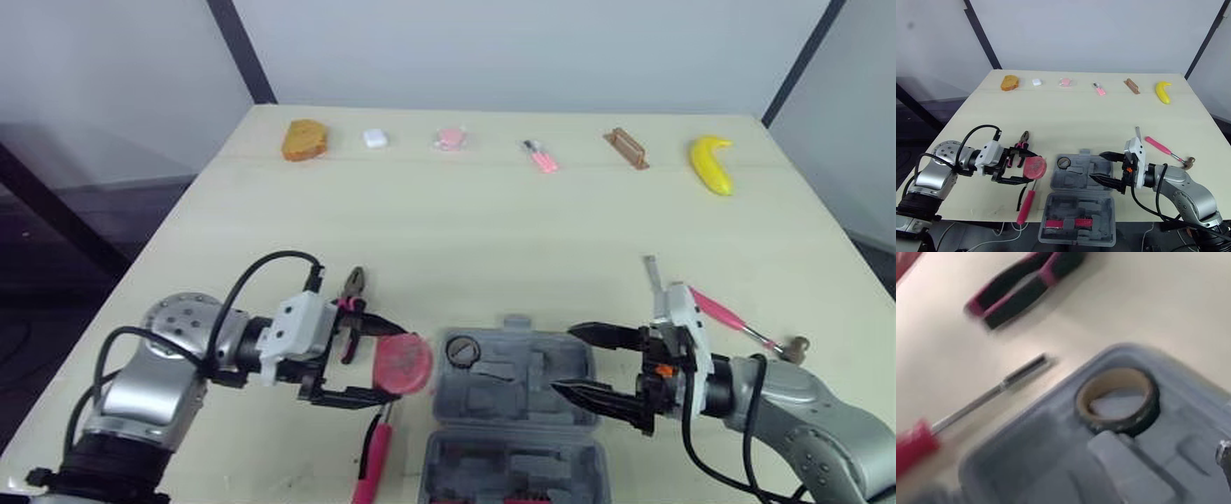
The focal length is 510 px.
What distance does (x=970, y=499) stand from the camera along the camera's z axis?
0.249 metres

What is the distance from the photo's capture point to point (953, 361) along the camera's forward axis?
1.231 ft

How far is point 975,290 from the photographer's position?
0.441 m

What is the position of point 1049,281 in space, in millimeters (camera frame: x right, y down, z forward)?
(-11, -71, 385)

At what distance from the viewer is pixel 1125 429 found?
0.247m

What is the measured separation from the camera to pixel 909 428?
1.119 feet

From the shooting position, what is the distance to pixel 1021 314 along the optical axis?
0.382m

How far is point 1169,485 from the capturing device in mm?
219

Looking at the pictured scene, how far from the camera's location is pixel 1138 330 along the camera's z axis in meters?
0.314

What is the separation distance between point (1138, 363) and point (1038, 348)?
8.9 centimetres

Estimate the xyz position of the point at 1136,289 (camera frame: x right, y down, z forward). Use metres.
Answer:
(0.046, -0.057, 0.345)

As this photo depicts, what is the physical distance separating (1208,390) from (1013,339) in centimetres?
15.9

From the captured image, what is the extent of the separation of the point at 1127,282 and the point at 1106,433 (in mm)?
139

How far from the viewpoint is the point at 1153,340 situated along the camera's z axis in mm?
302

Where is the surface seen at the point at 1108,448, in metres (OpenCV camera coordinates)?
(0.021, 0.033, 0.242)

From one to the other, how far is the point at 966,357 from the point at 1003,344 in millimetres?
30
